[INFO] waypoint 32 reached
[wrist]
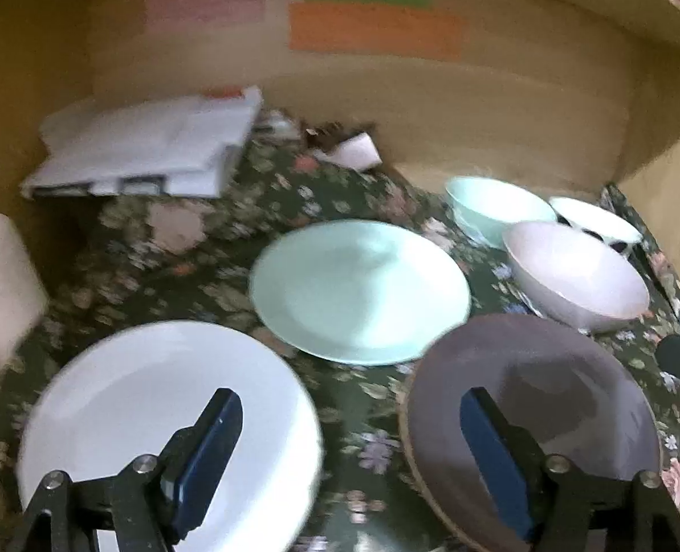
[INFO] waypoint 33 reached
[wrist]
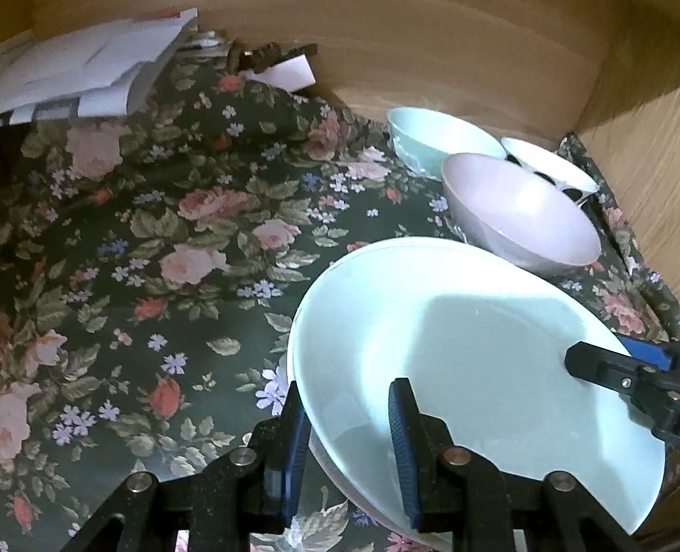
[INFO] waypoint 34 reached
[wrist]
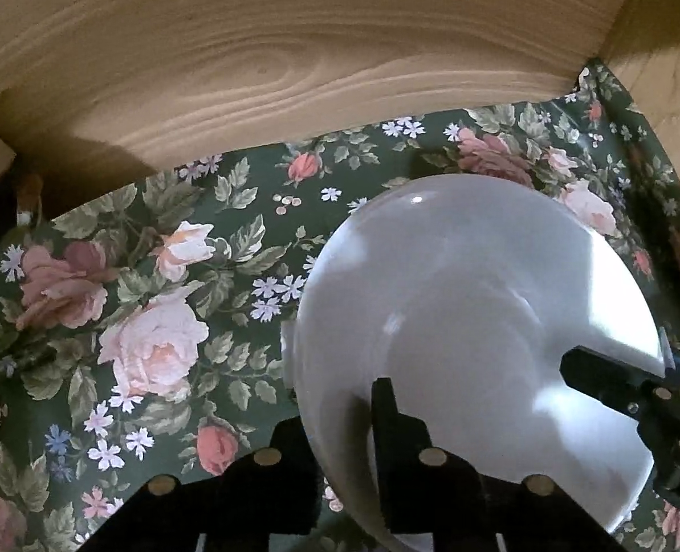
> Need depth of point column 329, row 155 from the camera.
8.1 in.
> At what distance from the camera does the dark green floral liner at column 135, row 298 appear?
5.9 in.
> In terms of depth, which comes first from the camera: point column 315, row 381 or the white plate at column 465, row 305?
Point column 315, row 381.
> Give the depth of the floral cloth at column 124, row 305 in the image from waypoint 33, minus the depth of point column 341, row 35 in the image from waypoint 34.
1.4 in.
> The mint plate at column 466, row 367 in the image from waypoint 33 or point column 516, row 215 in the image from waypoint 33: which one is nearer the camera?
The mint plate at column 466, row 367 in the image from waypoint 33.
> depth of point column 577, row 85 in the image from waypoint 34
8.7 in.
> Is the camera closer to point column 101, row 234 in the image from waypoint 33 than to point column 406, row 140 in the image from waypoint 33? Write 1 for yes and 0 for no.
1
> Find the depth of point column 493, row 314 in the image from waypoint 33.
7.2 in.
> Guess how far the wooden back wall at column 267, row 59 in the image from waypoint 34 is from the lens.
6.2 in.
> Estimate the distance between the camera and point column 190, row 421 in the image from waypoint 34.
4.7 in.
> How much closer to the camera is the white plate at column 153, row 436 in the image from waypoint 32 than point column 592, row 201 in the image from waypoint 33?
9.1 in.
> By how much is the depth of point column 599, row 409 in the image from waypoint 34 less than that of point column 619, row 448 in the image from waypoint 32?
2.0 in.
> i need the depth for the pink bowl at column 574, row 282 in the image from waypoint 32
12.3 in.
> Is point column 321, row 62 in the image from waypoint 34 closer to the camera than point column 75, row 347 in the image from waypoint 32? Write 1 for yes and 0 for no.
1
